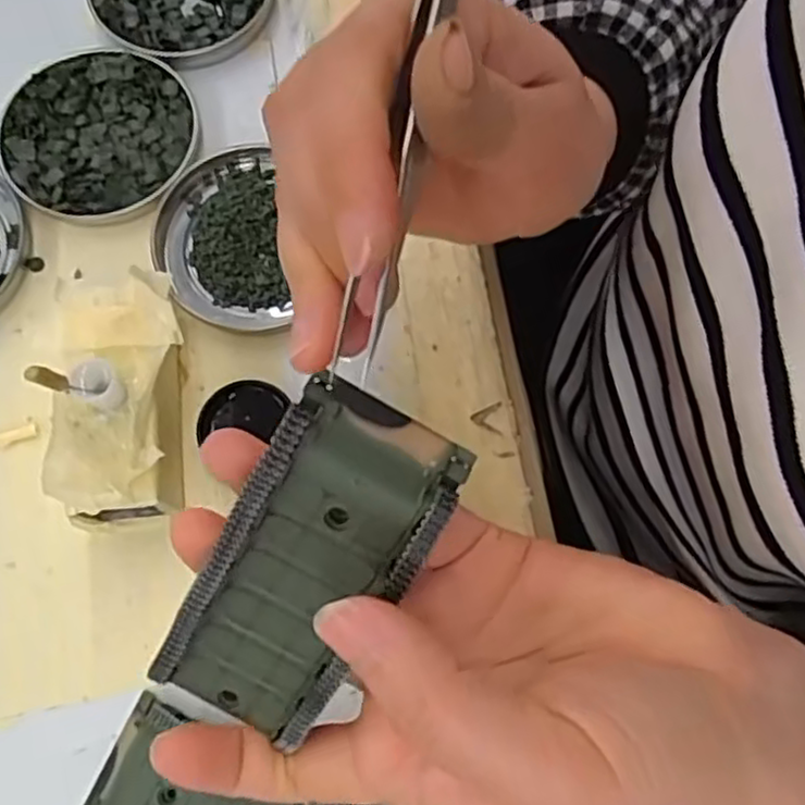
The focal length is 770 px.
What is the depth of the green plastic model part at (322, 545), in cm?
18.8
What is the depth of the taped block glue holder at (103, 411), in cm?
26.5
